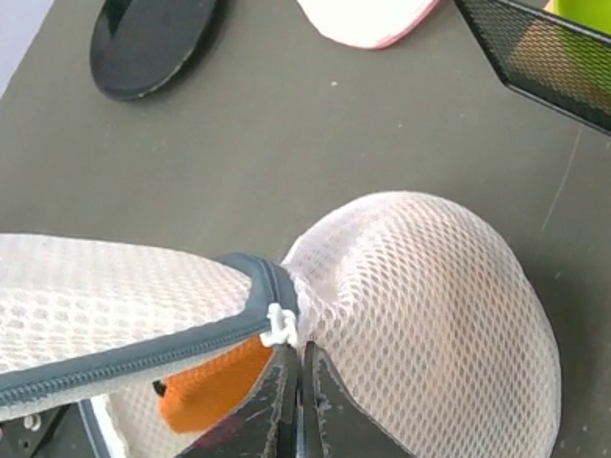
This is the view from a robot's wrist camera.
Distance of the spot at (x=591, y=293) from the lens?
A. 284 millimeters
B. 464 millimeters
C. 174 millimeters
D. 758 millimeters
A
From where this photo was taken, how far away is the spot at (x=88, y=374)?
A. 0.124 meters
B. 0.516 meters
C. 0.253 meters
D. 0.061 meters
A
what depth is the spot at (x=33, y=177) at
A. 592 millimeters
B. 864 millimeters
A
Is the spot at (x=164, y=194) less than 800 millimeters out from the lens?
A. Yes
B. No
A
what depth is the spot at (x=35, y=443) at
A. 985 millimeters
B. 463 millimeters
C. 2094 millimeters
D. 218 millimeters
B
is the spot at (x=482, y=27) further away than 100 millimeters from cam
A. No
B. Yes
B
